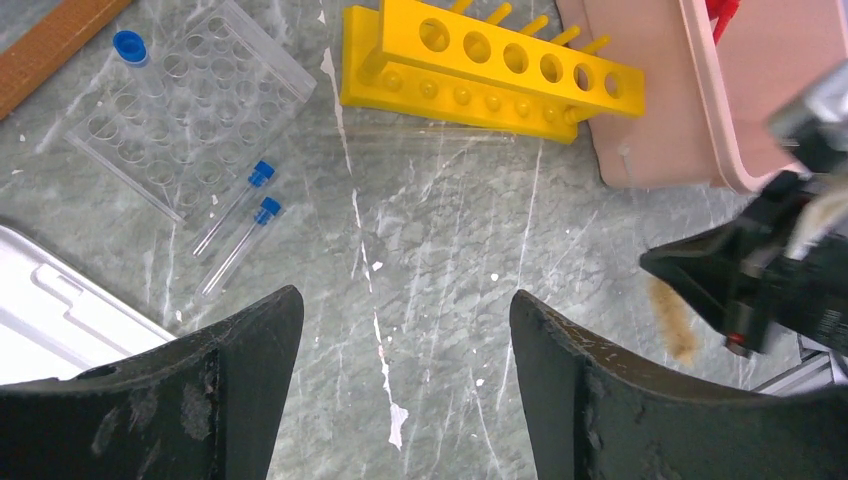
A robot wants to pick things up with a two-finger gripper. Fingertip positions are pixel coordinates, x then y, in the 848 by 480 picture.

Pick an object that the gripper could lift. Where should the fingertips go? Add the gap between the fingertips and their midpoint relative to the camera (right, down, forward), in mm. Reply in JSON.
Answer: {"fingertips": [[243, 198], [289, 223]], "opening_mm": 36, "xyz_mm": [-114, -23, 313]}

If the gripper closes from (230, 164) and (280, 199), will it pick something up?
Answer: No

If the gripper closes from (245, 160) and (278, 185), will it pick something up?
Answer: Yes

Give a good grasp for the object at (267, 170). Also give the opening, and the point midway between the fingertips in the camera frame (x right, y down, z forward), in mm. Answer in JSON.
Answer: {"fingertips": [[241, 189], [278, 160]], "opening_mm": 34, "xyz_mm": [-118, -49, 312]}

